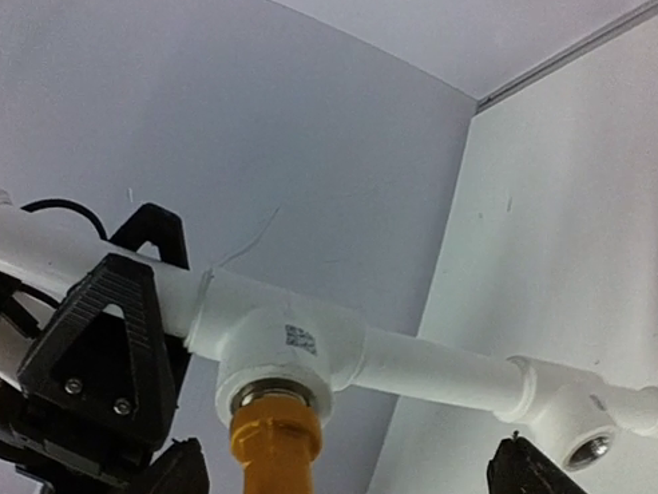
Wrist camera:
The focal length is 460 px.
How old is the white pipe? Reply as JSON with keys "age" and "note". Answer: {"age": null, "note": "can't tell the pipe's age from a photo"}
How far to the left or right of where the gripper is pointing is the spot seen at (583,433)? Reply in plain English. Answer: 10.4 cm to the right to line up with the spot seen at (583,433).
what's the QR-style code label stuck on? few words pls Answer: the white pipe fitting
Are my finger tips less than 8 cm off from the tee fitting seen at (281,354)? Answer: yes
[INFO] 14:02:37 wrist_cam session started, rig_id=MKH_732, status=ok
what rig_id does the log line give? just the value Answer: MKH_732
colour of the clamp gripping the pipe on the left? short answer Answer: black
